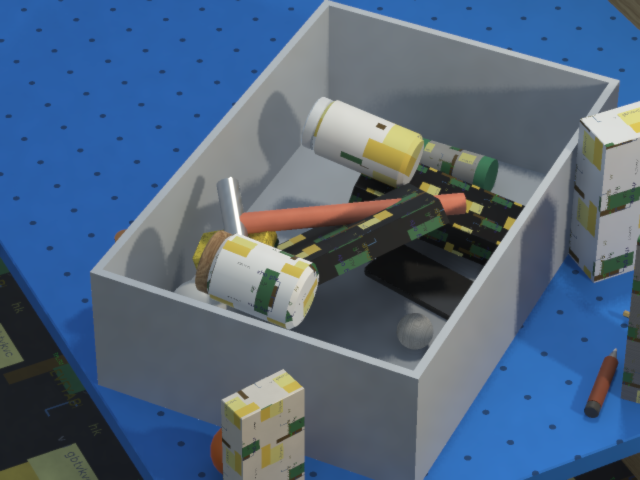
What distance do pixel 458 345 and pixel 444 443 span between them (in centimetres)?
12.8

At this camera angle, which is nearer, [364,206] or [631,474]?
[364,206]

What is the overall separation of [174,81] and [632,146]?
0.713 meters

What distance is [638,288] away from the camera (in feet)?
9.189

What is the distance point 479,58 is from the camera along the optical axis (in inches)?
124.66

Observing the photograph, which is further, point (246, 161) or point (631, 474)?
point (631, 474)

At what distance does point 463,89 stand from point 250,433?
2.388 feet

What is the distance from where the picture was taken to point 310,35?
10.488 ft

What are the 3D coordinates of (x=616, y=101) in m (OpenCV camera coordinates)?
(0.364, -0.170, 3.116)

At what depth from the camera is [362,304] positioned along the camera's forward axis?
9.949 ft

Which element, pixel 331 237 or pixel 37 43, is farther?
pixel 37 43

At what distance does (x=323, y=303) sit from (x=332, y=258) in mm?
160

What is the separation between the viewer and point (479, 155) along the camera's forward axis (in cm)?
318.2

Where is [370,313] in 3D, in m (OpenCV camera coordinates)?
(0.060, 0.087, 3.020)

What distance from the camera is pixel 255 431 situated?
265.3 cm

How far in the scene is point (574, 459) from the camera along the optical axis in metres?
2.835

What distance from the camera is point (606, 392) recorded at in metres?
2.902
